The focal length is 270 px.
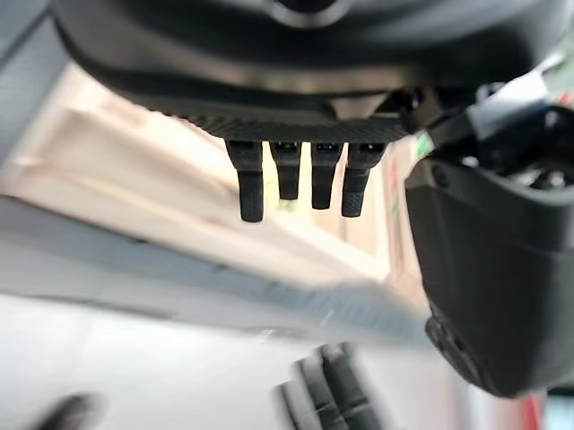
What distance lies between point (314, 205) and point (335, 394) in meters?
0.16

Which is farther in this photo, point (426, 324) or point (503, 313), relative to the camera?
point (426, 324)

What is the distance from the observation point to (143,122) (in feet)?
0.47

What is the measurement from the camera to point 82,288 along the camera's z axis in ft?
1.08

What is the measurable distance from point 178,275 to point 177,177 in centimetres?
13.9

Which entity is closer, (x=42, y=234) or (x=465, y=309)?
(x=465, y=309)

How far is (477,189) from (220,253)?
255 mm

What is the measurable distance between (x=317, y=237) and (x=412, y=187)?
0.612 ft

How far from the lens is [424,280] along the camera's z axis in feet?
0.27

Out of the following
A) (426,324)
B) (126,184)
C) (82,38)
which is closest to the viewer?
(82,38)

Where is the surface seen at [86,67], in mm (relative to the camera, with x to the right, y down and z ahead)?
(-41, -30, 51)

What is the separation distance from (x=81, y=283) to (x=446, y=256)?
0.38 m

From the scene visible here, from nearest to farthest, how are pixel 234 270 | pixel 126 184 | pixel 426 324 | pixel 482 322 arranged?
pixel 482 322 < pixel 426 324 < pixel 126 184 < pixel 234 270

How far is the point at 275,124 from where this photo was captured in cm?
6.8

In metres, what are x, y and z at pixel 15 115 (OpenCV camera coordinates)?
(-0.175, -0.068, 0.164)

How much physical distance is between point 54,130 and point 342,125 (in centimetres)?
15.3

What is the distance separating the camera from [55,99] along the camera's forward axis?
0.12 m

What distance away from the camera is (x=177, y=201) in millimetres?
193

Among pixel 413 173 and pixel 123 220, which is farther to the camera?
pixel 123 220

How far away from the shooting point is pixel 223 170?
171 mm

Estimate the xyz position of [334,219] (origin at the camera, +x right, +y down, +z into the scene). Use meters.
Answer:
(0.051, -0.007, 0.404)

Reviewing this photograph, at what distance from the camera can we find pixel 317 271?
335mm

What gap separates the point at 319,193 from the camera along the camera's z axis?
14.5cm
